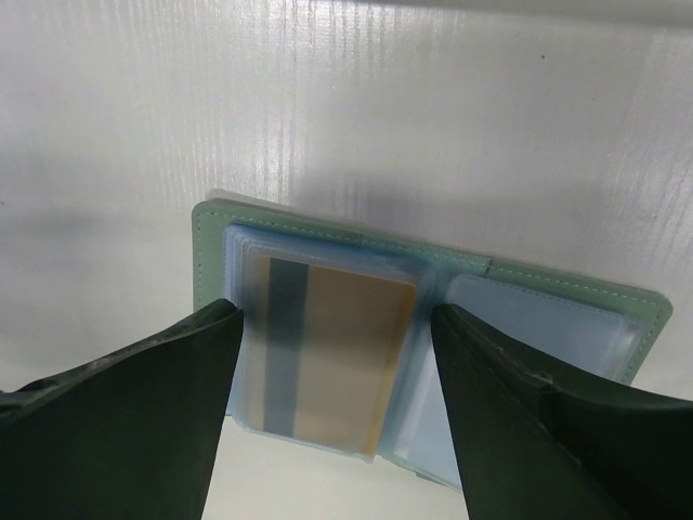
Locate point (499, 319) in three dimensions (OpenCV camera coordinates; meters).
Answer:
(0.054, 0.022, 0.148)

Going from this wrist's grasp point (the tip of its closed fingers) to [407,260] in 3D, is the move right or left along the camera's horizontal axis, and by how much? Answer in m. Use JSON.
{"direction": "right", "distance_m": 0.023}

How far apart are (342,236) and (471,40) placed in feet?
0.228

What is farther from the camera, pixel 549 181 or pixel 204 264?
pixel 204 264

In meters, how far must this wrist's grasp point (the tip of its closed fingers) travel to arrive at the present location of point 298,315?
0.015

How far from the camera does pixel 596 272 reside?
141 millimetres

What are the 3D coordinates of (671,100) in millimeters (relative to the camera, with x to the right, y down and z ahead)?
(89, -43, 115)

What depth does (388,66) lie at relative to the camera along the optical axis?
0.121 m

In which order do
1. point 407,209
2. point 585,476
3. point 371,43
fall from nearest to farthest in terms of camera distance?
1. point 585,476
2. point 371,43
3. point 407,209

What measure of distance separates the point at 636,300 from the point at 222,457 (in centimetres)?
19.5

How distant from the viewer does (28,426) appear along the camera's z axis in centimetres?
4.9

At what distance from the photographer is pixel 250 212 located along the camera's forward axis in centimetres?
14.7

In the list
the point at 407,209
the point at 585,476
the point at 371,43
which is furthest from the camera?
the point at 407,209

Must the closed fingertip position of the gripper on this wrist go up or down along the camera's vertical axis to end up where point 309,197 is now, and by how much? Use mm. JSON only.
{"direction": "up", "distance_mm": 38}

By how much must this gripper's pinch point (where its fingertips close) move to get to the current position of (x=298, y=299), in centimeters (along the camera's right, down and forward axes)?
(-1.4, -0.3, 0.1)

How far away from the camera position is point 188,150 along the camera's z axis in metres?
0.140

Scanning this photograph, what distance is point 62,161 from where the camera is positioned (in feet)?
0.484

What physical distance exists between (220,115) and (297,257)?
2.01 inches

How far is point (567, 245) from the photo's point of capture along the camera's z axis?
138 mm

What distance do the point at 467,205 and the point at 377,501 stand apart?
0.524ft

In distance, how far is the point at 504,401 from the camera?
0.282 feet

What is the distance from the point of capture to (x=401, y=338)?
5.94 inches

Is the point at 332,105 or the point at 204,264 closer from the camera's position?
the point at 332,105

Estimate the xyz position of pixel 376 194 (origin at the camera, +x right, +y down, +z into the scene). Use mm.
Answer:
(10, -20, 139)

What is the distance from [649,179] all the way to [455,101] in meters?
0.063

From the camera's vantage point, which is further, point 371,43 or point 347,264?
point 347,264

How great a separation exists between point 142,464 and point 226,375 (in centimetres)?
5.5
